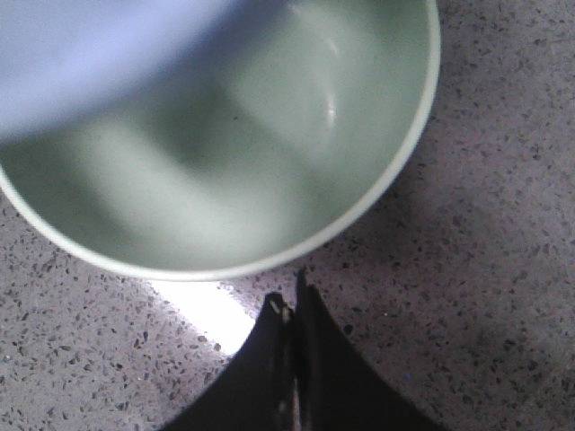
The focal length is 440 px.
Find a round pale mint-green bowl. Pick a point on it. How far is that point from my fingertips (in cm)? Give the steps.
Where the fingertips would meet: at (295, 326), depth ≈ 11.7 cm
Round pale mint-green bowl: at (220, 183), depth ≈ 16.5 cm
Ahead = object depth − fingertip depth = 16.5 − 11.7 = 4.8 cm
Right of the fingertips ≈ -2.7 cm
Down from the fingertips ≈ -4.0 cm
Distance = √(ahead² + right² + down²) = √(4.8² + (-2.7)² + (-4.0)²) = 6.8 cm
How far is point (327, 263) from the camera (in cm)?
16.5
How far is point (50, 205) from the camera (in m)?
0.12
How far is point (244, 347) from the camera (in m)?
0.09
